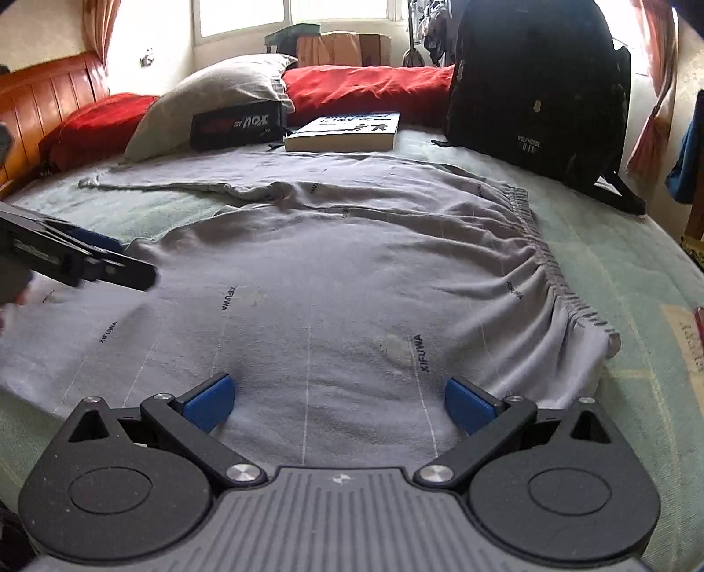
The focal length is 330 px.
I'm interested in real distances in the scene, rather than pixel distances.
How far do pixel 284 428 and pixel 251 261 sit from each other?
128 mm

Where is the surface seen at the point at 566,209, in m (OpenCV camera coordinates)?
(0.278, -0.116, 0.326)

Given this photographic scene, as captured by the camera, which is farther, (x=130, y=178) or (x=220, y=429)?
(x=130, y=178)

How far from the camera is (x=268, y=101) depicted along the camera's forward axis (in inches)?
22.18

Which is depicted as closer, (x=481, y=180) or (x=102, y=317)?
(x=102, y=317)

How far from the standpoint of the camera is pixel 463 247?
219mm

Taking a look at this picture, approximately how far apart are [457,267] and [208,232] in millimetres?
195

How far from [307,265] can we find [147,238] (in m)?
0.17

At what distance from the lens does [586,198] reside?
37.2 cm

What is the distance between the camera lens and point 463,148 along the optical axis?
516 mm

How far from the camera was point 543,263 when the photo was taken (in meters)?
0.21

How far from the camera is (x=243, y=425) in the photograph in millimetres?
130

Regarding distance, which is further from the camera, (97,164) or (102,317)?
(97,164)

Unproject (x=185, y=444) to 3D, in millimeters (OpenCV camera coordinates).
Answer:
(-35, 31, 62)

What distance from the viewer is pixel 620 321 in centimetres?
17.6

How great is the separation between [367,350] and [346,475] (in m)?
0.10

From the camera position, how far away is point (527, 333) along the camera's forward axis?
0.16 metres

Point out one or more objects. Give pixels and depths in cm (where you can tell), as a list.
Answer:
- black pouch (238, 123): 57.1 cm
- beige pillow (220, 97): 58.7 cm
- wooden headboard (49, 97)
- black backpack (537, 88): 39.0 cm
- thick book (348, 130): 50.2 cm
- pale green bedspread (625, 273)
